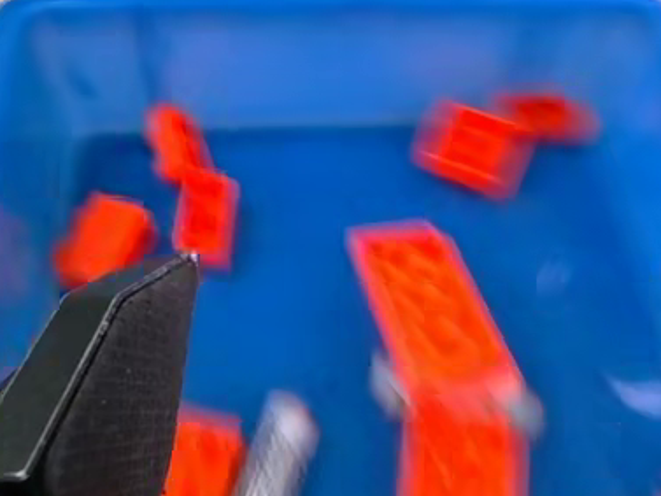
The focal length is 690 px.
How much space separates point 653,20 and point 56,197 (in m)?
0.222

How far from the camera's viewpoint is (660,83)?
239mm

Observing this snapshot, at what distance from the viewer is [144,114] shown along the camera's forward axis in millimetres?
254

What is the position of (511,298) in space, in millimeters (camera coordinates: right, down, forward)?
(62, 17, 239)

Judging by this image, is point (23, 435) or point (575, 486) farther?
point (575, 486)

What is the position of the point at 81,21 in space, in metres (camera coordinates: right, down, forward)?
(-0.083, -0.075, 0.226)

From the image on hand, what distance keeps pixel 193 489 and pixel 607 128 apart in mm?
200

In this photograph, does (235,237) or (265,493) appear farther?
(235,237)

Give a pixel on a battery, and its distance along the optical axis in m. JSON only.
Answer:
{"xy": [263, 468], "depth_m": 0.192}

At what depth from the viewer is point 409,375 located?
0.207 metres

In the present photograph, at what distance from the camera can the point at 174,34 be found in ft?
0.763

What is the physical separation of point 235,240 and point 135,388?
169 mm

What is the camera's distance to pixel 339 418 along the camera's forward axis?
213mm

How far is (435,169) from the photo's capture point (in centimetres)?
26.1

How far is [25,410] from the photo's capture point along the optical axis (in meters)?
0.062

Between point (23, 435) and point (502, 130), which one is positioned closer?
point (23, 435)

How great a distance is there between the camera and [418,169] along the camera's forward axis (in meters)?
0.265

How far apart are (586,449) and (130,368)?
0.574ft
